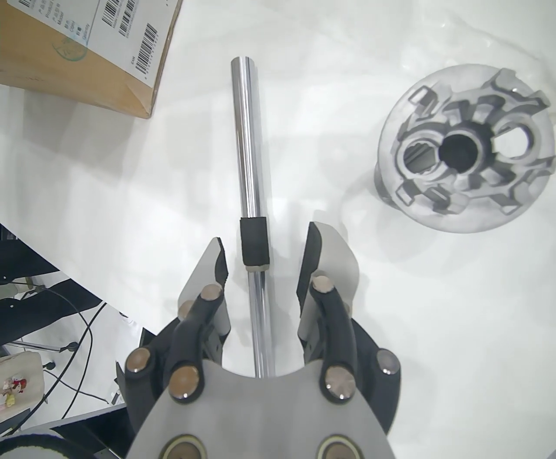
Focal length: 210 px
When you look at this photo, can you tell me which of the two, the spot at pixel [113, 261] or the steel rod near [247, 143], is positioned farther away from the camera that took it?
The spot at pixel [113, 261].
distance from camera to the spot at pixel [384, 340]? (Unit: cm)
Approx. 13.6 cm.
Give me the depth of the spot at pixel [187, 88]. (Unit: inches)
Approx. 6.2 in.
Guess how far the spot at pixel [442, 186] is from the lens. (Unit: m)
Approx. 0.070 m.
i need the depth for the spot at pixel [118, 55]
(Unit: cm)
Approx. 13.1 cm.
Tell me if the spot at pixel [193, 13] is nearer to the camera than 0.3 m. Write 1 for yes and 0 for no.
1
